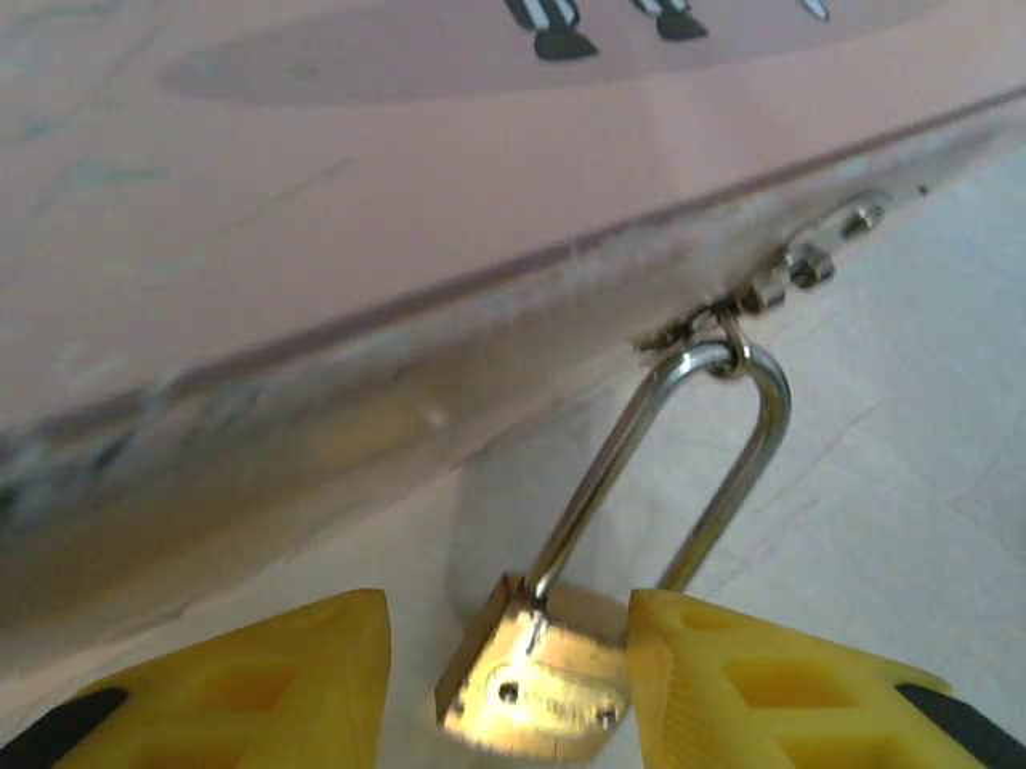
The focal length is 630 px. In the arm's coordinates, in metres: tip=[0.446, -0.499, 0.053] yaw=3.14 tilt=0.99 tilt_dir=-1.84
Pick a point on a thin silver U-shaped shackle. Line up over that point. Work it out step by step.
Thin silver U-shaped shackle: pixel (728, 359)
Spot straight below the gripper: (509, 624)
Error right in the image ≈ 0.017 m
Error up in the image ≈ 0.029 m
Image right, in the arm's axes = (cos(yaw), sin(yaw)) = (cos(3.14), sin(3.14)) = (-1.000, 0.002)
Image up, in the arm's axes = (-sin(yaw), cos(yaw)) = (-0.002, -1.000)
Move = error right × image right + error up × image up = 0.017 × (-1.000, 0.002) + 0.029 × (-0.002, -1.000) = (-0.017, -0.029) m
Target = tip + move = (0.446, -0.499) + (-0.017, -0.029) = (0.429, -0.528) m
Length of the move = √((-0.017)² + (-0.029)²) = 0.034 m
Lined up to begin with (within 0.02 m)? 0.034 ≥ 0.02, so no
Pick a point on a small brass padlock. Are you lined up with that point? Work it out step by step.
Small brass padlock: pixel (533, 688)
Spot straight below the gripper: (509, 624)
Error right in the image ≈ 0.005 m
Error up in the image ≈ -0.009 m
Image right, in the arm's axes = (cos(yaw), sin(yaw)) = (cos(3.14), sin(3.14)) = (-1.000, 0.002)
Image up, in the arm's axes = (-sin(yaw), cos(yaw)) = (-0.002, -1.000)
Move = error right × image right + error up × image up = 0.005 × (-1.000, 0.002) + (-0.009) × (-0.002, -1.000) = (-0.005, 0.009) m
Target = tip + move = (0.446, -0.499) + (-0.005, 0.009) = (0.441, -0.490) m
Length of the move = √((-0.005)² + 0.009²) = 0.010 m
Lined up (within 0.02 m)? 0.010 < 0.02, so yes
